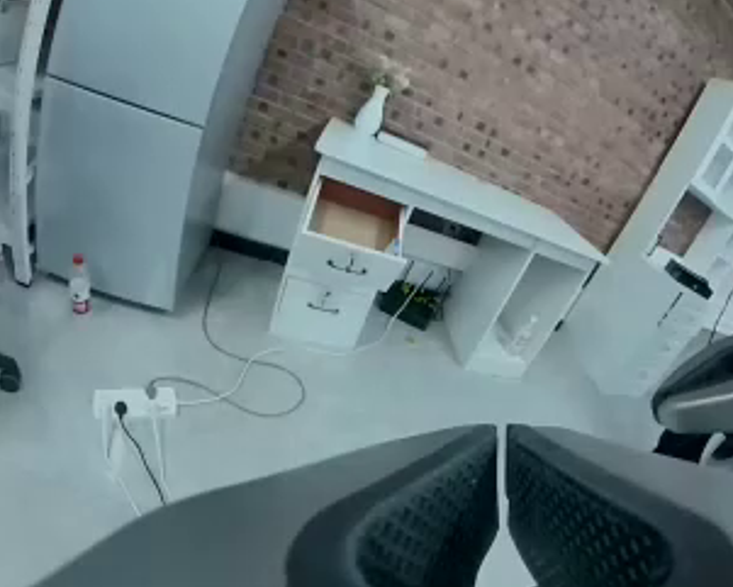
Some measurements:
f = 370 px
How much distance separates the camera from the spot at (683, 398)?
181 millimetres.
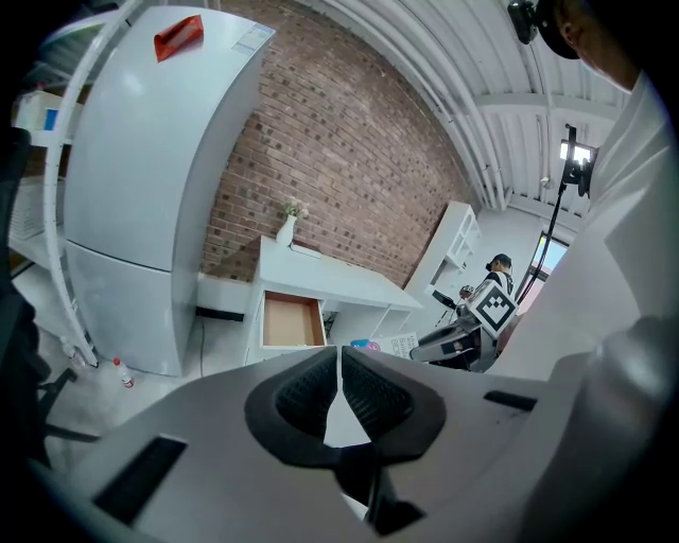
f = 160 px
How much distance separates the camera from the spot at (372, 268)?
1777 millimetres.
